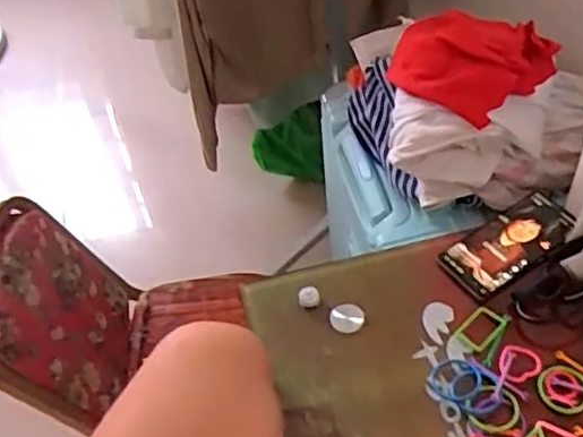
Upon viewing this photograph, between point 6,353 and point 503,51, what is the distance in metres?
0.689

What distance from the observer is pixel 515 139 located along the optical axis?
0.797 m

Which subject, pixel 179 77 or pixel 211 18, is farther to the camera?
pixel 179 77

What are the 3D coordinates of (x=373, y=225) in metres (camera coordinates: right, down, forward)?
(0.104, 0.009, 0.894)

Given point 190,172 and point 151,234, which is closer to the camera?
point 190,172

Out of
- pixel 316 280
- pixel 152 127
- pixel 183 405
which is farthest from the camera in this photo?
pixel 152 127

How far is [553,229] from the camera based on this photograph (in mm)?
756

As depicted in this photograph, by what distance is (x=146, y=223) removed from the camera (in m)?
2.115

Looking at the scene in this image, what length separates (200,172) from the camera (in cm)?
179.6

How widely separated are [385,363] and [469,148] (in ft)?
0.874

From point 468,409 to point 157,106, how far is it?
3.992 ft

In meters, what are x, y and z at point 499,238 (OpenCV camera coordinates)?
(0.226, 0.021, 0.757)

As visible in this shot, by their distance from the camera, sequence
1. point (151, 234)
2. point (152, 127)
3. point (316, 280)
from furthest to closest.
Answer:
point (151, 234) → point (152, 127) → point (316, 280)

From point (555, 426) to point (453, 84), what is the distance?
0.365 m

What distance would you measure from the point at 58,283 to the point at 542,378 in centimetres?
67.5

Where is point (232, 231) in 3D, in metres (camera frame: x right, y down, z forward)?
(-0.158, 0.035, 1.914)

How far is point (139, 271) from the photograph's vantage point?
2.065 m

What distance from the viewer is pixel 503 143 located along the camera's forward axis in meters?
0.791

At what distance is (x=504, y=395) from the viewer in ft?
2.118

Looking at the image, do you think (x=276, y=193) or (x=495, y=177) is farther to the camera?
(x=276, y=193)

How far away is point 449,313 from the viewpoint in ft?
2.362

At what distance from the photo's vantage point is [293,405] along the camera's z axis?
0.675m

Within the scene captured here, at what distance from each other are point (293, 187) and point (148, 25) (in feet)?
1.710
